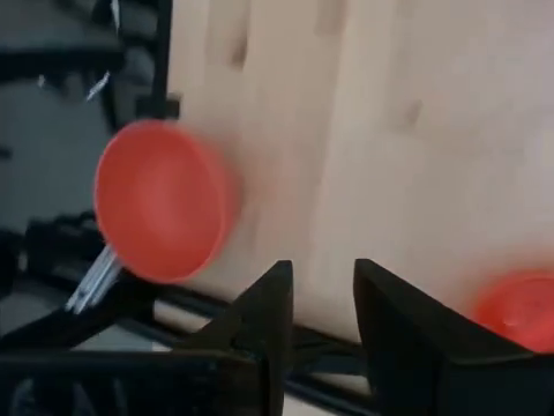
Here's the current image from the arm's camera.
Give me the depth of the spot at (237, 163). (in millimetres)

385 mm.

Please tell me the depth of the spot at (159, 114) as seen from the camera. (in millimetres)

408 mm.

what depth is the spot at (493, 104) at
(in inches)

11.4 in.

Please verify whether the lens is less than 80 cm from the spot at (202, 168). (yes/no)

Yes.

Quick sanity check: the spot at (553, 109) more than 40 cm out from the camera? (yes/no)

No.

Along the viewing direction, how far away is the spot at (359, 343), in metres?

0.359 m.

